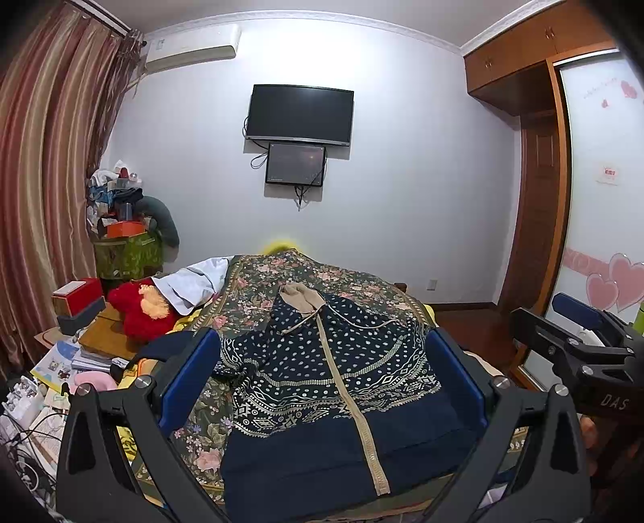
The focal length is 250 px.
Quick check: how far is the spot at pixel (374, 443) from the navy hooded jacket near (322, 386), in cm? about 20.4 cm
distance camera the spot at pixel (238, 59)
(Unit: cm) about 139.6 cm
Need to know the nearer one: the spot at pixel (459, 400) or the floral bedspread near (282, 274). the spot at pixel (459, 400)
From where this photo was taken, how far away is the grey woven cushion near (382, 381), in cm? I don't see the grey woven cushion anywhere in the frame.
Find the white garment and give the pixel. (193, 282)
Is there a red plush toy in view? yes
